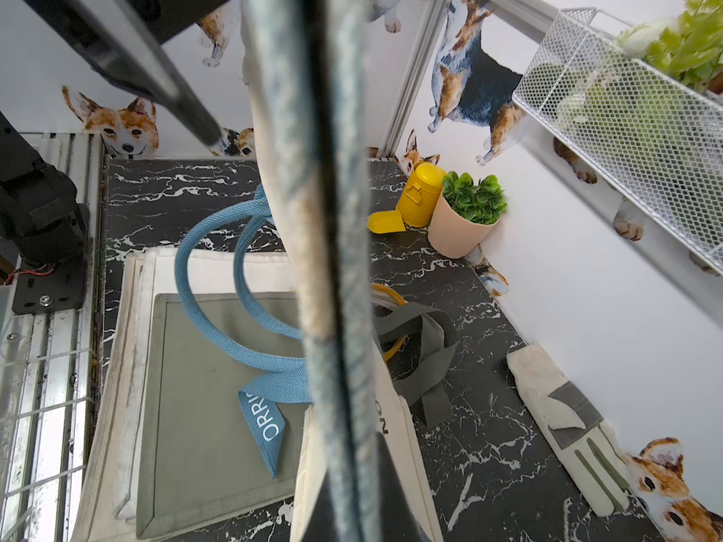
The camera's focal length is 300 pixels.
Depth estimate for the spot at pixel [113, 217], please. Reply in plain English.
About 54.1 cm.

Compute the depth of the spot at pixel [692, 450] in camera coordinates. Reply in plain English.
It's roughly 43.8 cm from the lens.

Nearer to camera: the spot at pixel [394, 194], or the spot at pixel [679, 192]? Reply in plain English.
The spot at pixel [679, 192] is closer.

